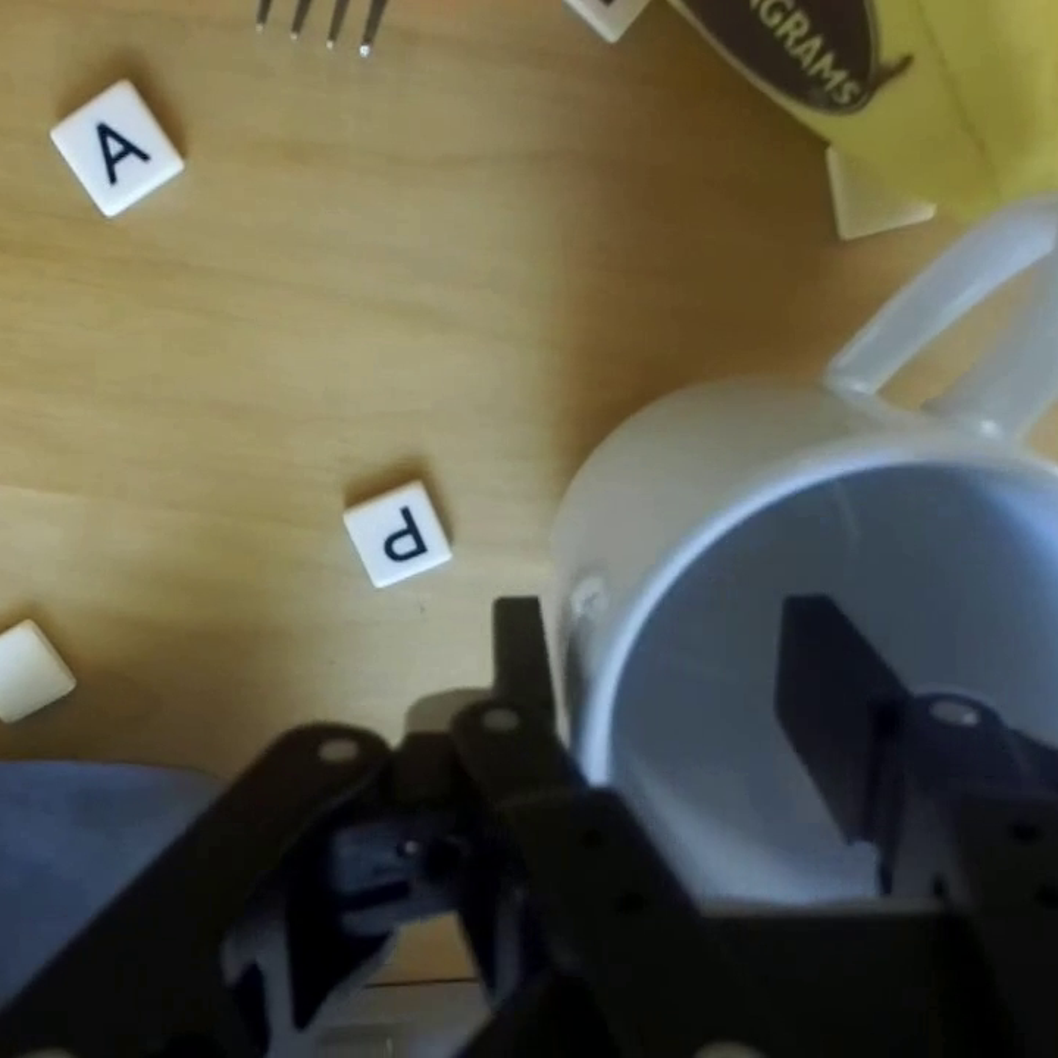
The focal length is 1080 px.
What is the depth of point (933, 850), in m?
0.105
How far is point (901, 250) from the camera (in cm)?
21.9
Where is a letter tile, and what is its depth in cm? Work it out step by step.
Position in the image: (398, 534)
Edge pixels: (356, 552), (439, 517)
Size in the image = sqrt((439 - 356)^2 + (552 - 517)^2) = 90 px
Actual size ≈ 2.0 cm
Depth = focal length * actual size / size in the image = 1080 * 2.0 / 90 = 24.0 cm
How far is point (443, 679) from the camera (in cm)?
24.6
